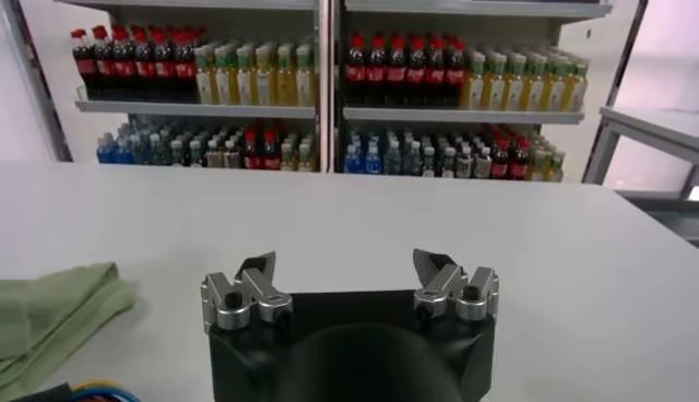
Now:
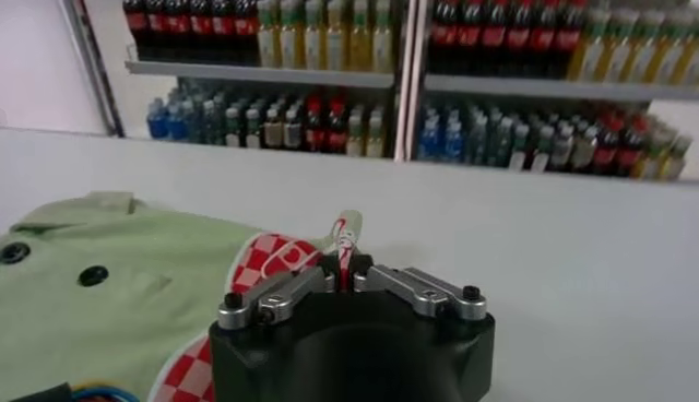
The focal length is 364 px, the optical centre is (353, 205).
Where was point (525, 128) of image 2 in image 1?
[432, 149]
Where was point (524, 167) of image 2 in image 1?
hidden
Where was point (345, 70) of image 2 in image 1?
[274, 105]
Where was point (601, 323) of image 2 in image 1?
[329, 250]
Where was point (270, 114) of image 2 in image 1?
[211, 144]
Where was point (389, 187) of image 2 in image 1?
[244, 186]
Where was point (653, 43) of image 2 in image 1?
[522, 77]
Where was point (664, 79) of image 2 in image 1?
[535, 106]
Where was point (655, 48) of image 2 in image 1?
[524, 81]
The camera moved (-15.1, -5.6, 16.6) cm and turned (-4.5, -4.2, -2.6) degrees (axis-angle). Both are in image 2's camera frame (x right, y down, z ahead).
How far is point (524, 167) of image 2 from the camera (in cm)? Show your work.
In image 1: hidden, so can't triangulate
Estimated depth ≈ 124.8 cm
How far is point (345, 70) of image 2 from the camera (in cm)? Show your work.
In image 1: (274, 105)
Lens distortion: small
Without the rotation = (274, 105) rotated by (4.5, 4.2, 2.6) degrees = (305, 72)
Parallax in x = 305 - 345 = -40 px
Pixels from centre = 305 - 353 = -48 px
Depth = (focal length * move right - pixels from centre * move ahead) / parallax = (364 * (-15.1) - (-48) * 16.6) / (-40) = (-5496.4 - (-796.8)) / (-40) = -4699.6 / (-40) = 117.5 cm
